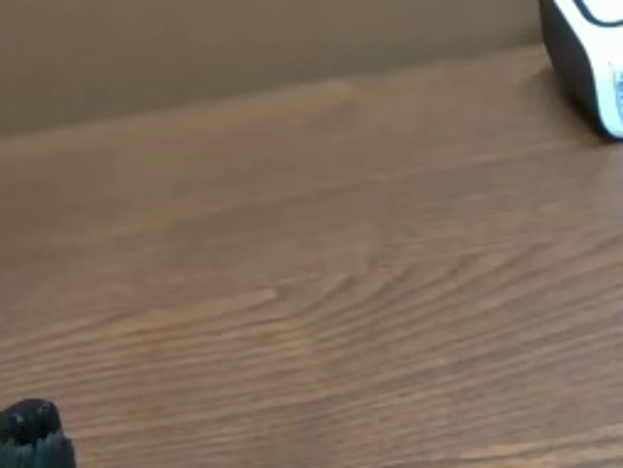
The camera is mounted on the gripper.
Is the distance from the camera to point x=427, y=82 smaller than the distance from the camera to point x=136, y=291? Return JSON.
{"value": false}

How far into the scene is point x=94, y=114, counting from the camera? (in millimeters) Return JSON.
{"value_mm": 705}

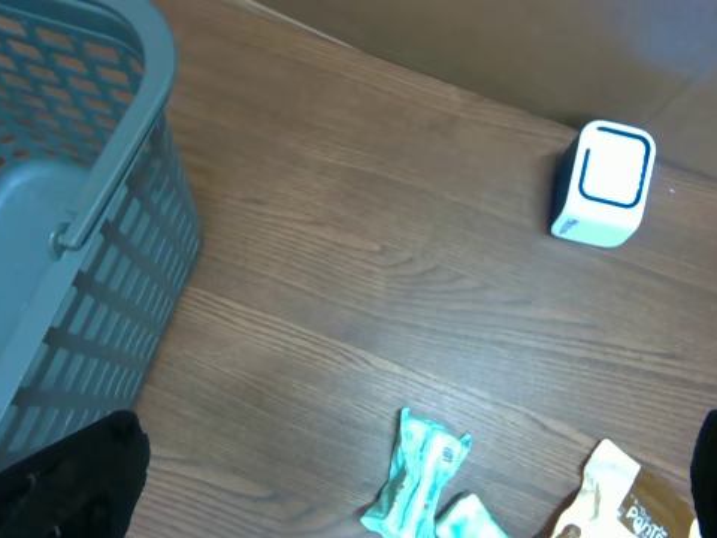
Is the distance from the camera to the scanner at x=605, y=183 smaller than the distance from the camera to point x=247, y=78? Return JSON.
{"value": true}

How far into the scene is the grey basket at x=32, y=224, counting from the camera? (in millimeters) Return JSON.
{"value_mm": 555}

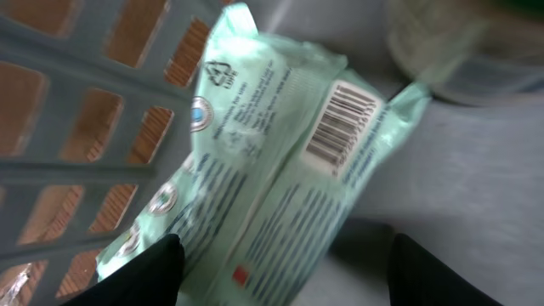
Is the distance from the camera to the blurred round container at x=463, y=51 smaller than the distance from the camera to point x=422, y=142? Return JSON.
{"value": true}

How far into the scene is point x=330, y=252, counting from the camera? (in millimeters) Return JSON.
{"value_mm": 107}

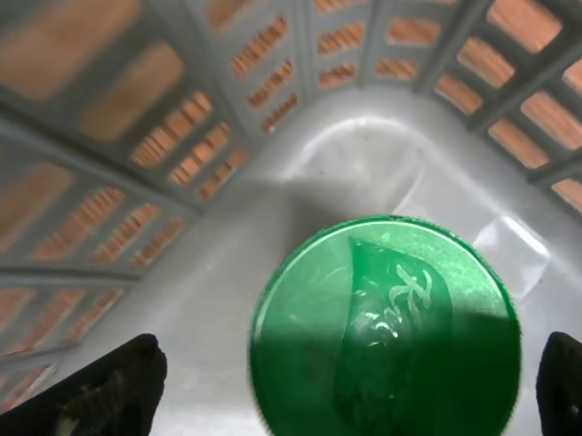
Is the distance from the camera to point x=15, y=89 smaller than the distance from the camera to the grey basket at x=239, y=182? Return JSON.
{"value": true}

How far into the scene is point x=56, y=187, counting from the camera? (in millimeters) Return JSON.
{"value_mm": 95}

